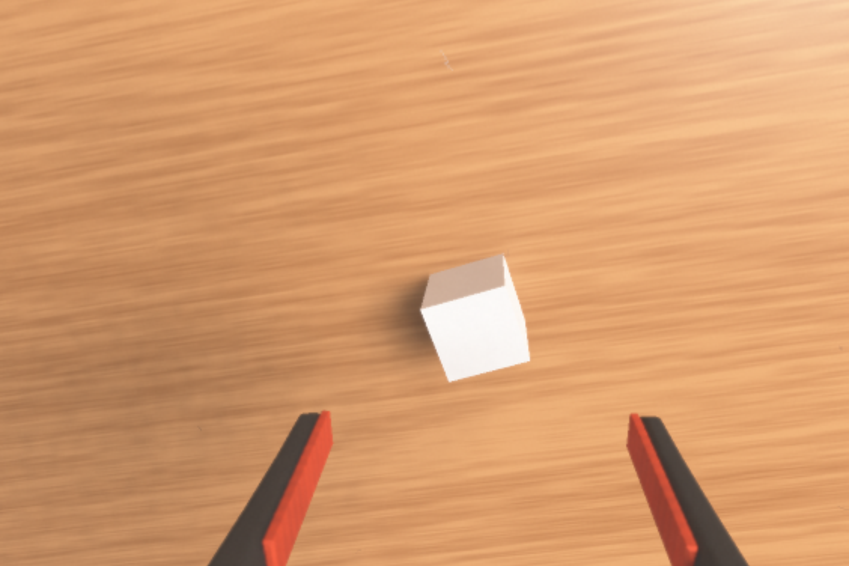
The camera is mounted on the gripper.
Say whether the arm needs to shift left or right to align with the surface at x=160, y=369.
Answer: left
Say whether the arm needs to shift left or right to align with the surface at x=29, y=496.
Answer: left
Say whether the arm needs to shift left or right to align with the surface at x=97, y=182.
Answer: left
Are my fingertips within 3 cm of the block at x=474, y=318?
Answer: no
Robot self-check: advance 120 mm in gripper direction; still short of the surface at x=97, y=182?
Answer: no
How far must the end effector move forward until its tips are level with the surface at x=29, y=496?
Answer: approximately 7.0 cm
